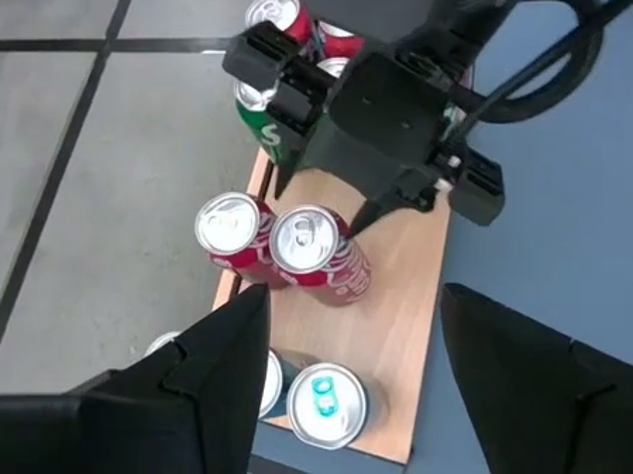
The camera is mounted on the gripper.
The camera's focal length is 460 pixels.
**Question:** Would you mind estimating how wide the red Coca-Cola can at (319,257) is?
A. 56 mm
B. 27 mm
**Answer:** A.

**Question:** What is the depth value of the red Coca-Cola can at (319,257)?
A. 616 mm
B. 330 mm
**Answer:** B.

